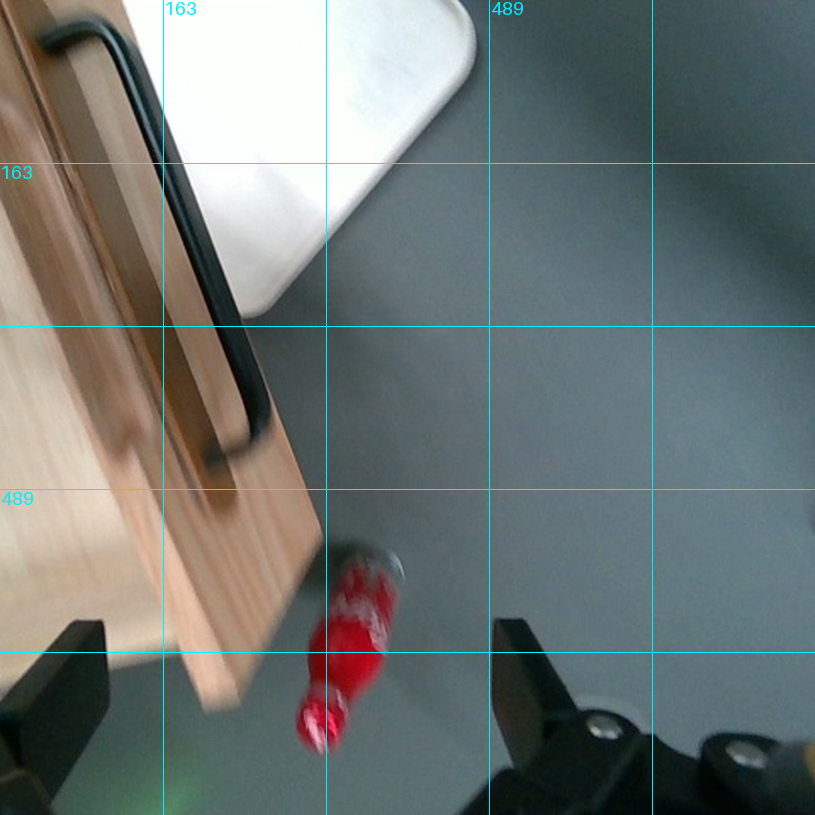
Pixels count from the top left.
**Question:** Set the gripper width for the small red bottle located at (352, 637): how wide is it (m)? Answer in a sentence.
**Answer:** The estimated width of the small red bottle located at (352, 637) is 0.051 meters.

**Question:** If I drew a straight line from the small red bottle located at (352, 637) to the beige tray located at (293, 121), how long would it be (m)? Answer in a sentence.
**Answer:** The distance of the small red bottle located at (352, 637) from the beige tray located at (293, 121) is about 0.364 meters.

